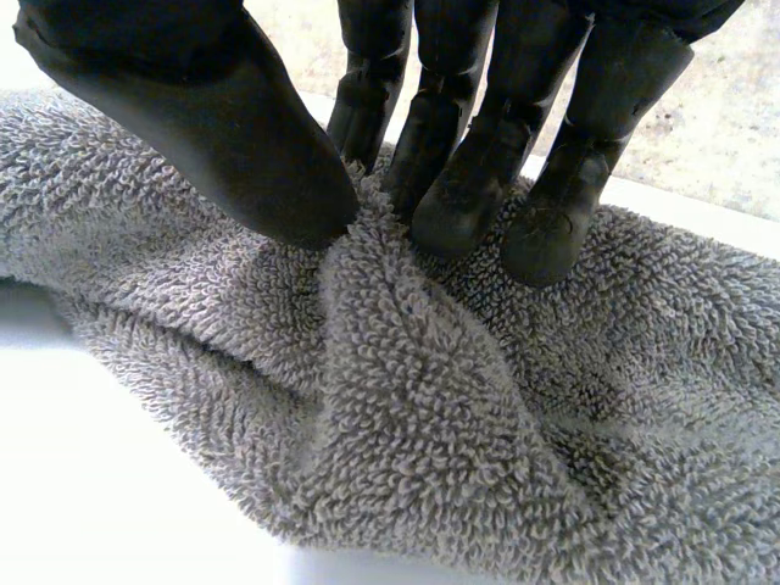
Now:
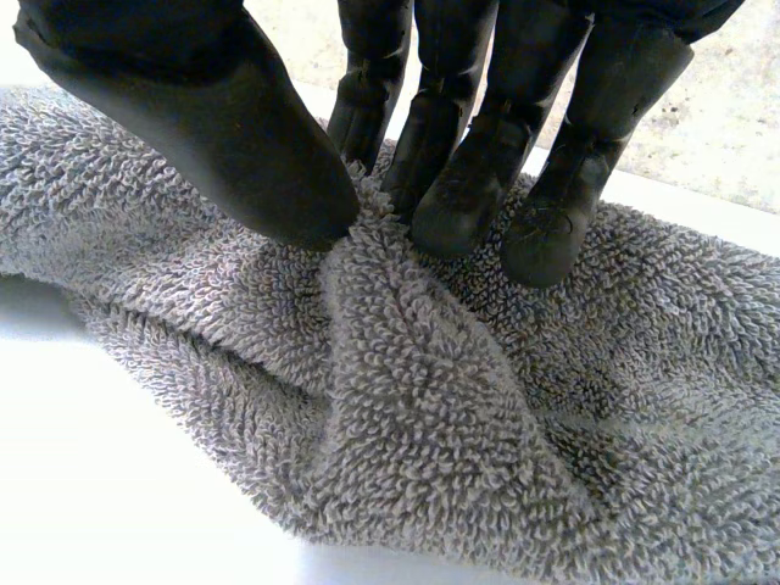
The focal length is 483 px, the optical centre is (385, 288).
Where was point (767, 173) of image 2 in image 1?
[760, 179]
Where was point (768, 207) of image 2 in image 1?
[762, 213]
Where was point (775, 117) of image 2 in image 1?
[768, 124]
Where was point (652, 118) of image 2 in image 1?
[647, 125]
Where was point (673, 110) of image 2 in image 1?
[667, 117]
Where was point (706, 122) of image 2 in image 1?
[700, 128]
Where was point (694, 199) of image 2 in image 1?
[689, 204]
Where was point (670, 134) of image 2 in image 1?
[665, 140]
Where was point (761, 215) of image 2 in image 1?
[755, 220]
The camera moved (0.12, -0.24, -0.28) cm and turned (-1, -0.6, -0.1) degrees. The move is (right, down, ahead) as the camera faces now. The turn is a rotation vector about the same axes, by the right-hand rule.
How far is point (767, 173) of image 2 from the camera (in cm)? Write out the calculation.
Match in image 1: (760, 179)
Lens distortion: small
Without the rotation = (760, 179) rotated by (1, 0.6, 0.1) degrees = (770, 170)
Shift in x = 770 - 767 = 3 px, too small to triangulate
Estimated depth ≈ 50.2 cm
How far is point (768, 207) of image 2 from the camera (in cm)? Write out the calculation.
Match in image 1: (762, 213)
Lens distortion: small
Without the rotation = (762, 213) rotated by (1, 0.6, 0.1) degrees = (771, 204)
Shift in x = 771 - 768 = 3 px, too small to triangulate
Estimated depth ≈ 51.1 cm
